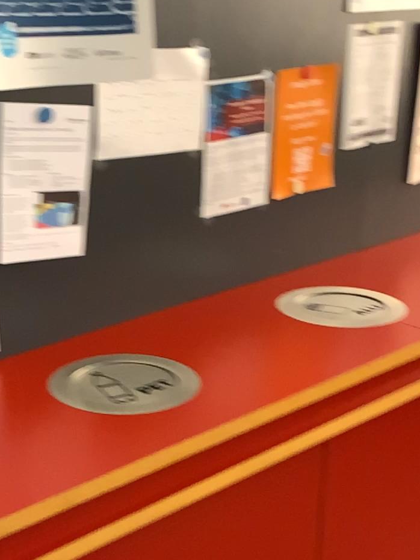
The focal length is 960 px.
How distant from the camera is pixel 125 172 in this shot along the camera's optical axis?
1973 millimetres

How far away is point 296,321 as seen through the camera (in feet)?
6.84

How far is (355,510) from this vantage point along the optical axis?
199 centimetres

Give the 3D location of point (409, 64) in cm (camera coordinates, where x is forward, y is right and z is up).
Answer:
(256, 51, 55)

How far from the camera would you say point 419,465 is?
83.8 inches

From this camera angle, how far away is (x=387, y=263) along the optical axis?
98.4 inches

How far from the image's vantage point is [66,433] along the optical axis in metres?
1.56

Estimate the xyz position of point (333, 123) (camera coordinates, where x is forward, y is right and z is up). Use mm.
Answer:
(2443, 302, 387)

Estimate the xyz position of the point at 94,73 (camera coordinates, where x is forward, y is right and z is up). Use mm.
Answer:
(1842, -222, 393)

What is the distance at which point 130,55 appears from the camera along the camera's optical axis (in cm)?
189

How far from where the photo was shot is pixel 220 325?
2074mm

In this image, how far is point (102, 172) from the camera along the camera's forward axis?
1930mm
